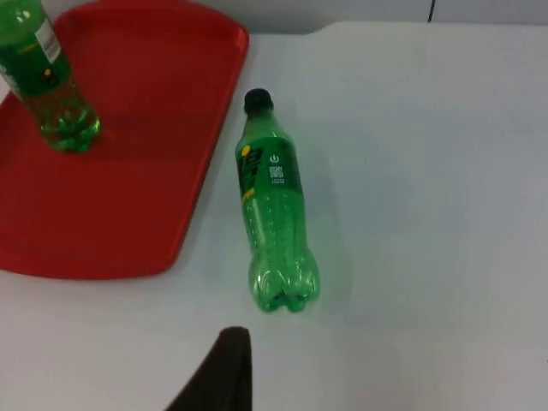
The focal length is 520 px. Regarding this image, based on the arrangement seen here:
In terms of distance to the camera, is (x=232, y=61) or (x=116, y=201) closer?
(x=116, y=201)

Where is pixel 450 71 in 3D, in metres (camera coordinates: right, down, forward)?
(0.204, -0.172, 0.605)

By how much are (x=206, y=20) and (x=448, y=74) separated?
295 millimetres

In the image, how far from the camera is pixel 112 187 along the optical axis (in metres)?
0.546

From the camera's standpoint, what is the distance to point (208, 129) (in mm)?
578

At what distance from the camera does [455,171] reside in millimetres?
535

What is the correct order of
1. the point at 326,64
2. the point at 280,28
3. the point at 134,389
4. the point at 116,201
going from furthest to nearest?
1. the point at 280,28
2. the point at 326,64
3. the point at 116,201
4. the point at 134,389

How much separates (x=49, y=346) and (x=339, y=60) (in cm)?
44.1

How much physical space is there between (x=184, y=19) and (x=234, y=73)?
104 millimetres

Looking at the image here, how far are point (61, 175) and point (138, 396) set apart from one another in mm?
254

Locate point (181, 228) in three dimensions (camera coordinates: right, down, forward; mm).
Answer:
(-89, 8, 510)

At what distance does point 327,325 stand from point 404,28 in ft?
1.296

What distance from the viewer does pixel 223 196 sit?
536 mm

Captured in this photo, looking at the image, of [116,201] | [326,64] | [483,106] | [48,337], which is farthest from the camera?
[326,64]

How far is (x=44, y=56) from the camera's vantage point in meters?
0.466

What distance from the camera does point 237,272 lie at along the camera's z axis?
49.1cm

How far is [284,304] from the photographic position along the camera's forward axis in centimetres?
45.5

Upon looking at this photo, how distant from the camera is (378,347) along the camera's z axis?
44.7 cm

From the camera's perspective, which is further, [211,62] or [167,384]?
[211,62]

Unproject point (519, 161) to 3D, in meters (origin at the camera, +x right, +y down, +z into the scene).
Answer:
(0.250, -0.060, 0.536)

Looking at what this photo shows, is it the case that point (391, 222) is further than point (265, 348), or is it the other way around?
point (391, 222)

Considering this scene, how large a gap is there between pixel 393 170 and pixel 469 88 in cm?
14.5

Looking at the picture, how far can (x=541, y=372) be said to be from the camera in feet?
1.406
